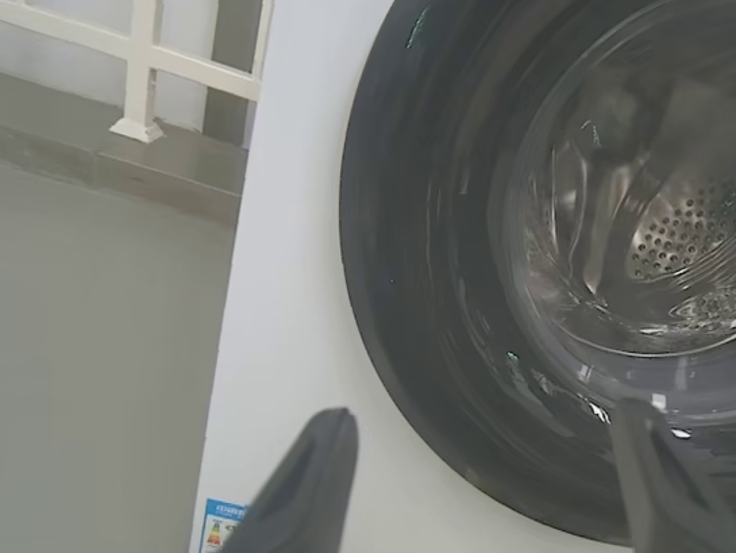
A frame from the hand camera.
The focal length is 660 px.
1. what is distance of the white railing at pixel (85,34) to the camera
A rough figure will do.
Approximately 135 centimeters.
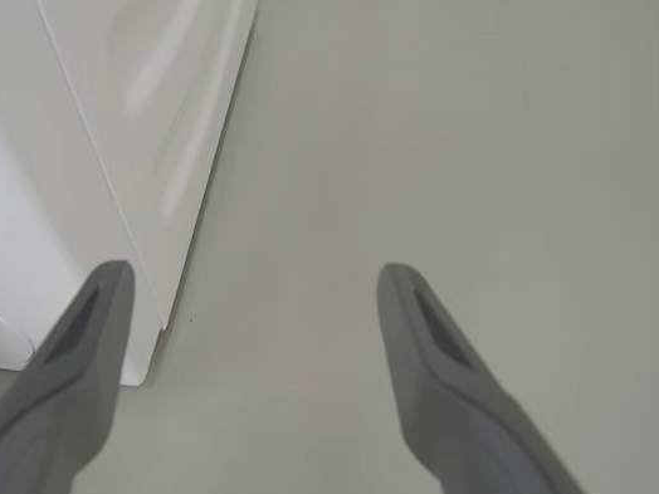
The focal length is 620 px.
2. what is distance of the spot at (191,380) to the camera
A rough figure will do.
Approximately 42 centimeters.
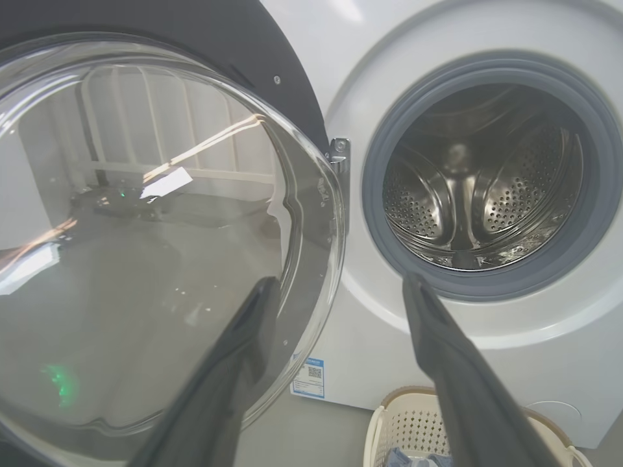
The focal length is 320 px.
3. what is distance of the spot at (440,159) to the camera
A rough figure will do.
Approximately 74 centimeters.
